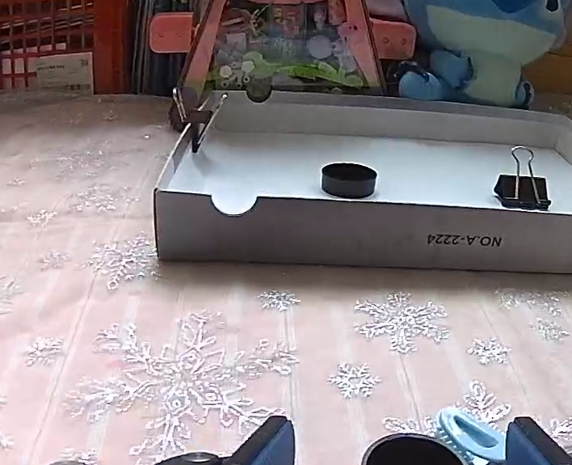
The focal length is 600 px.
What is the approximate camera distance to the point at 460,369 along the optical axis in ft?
0.738

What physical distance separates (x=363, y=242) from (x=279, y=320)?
0.060 m

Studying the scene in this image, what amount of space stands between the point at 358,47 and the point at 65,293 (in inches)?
12.66

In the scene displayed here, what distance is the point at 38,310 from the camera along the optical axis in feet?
0.825

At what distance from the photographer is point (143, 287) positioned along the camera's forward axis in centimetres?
27.0

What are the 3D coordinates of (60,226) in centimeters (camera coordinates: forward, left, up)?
(31.9, 12.5, 0.5)

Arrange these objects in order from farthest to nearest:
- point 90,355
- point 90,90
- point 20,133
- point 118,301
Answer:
point 90,90, point 20,133, point 118,301, point 90,355

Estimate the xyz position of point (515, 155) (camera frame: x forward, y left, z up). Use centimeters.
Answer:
(46.4, -18.4, 6.5)

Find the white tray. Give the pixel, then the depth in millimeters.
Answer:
(425,249), 284 millimeters

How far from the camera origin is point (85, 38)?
54.5 centimetres

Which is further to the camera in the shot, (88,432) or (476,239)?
(476,239)

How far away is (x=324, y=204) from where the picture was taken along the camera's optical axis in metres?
0.275

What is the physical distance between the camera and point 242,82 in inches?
19.33

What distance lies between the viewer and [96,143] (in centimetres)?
44.4

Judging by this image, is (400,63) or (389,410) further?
(400,63)

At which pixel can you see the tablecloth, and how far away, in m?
(5, 292), 0.262 m

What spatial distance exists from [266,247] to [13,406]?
0.137 metres

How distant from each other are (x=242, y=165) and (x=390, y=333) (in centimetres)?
20.1

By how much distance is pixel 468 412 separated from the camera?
203 millimetres
